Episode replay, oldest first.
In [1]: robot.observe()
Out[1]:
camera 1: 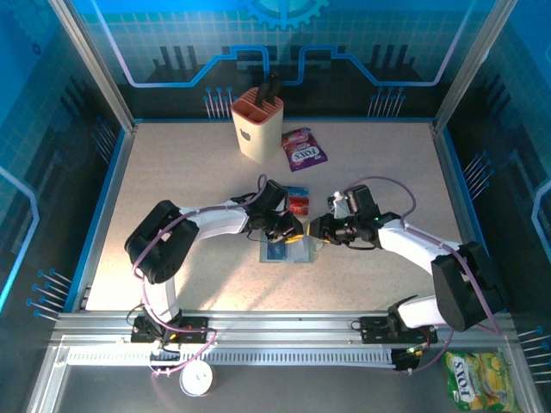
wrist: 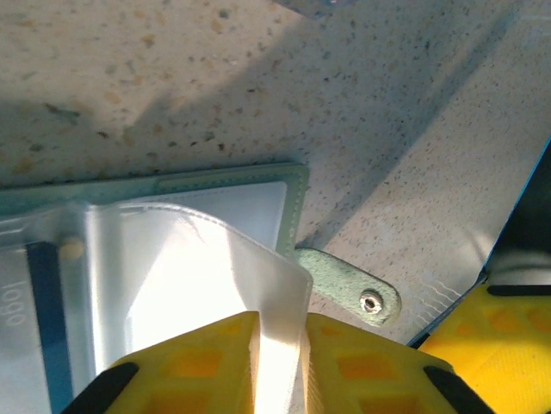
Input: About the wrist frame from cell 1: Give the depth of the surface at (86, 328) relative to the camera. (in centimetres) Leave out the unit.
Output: 9.2
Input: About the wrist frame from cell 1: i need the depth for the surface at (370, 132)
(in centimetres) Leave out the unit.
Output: 15.1
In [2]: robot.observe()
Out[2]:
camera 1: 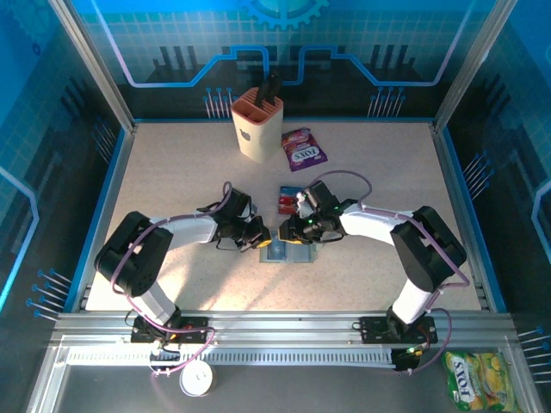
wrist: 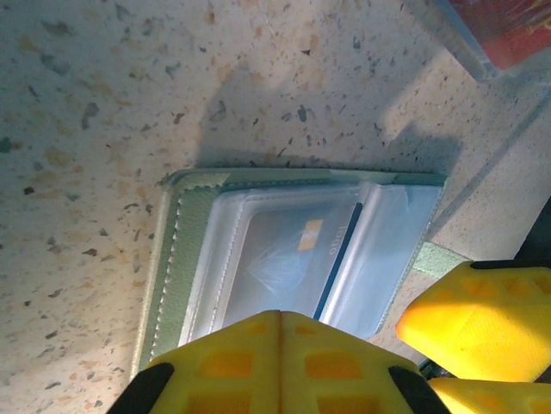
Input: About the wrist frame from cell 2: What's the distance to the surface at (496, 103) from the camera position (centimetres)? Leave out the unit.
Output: 18.8
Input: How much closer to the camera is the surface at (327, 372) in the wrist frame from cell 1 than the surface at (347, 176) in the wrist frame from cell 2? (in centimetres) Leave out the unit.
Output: 5.5
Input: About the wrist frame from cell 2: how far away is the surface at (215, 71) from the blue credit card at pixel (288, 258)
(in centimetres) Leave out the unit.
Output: 5.9
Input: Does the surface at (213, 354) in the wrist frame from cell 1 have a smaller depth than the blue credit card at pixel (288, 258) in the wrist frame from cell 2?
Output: Yes
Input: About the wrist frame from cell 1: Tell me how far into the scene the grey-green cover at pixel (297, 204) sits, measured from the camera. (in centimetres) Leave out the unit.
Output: 13.3
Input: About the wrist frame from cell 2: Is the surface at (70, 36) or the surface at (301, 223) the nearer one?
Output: surface at (70, 36)
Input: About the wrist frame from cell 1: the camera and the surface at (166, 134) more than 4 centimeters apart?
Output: Yes
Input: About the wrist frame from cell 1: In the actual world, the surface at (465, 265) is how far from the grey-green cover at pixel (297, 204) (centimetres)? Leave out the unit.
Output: 38.1
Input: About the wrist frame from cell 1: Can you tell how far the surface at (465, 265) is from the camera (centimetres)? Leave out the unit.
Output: 42.4
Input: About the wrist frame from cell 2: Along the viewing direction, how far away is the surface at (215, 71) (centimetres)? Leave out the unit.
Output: 7.2
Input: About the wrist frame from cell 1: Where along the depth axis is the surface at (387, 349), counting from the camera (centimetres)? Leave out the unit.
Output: 6.9
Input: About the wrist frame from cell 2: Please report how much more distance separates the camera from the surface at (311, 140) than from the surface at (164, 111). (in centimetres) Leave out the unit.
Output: 3.3
